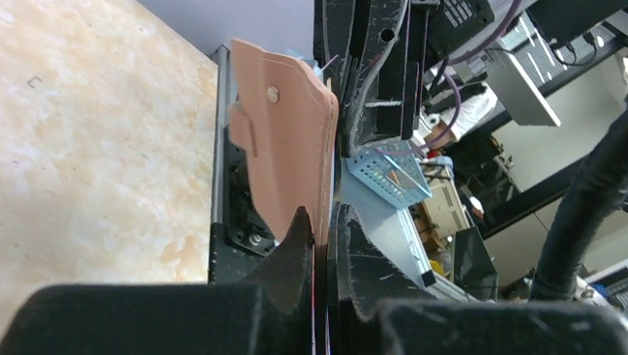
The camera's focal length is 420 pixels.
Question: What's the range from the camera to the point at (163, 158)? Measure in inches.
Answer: 17.6 inches.

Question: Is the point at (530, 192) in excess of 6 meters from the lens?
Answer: No.

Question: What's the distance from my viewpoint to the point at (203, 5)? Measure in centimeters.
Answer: 66.5 centimeters.

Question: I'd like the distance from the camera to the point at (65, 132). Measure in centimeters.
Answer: 36.5 centimeters.

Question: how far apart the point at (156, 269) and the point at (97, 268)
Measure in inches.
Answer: 2.0 inches.

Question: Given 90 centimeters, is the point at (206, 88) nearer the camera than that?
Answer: Yes.

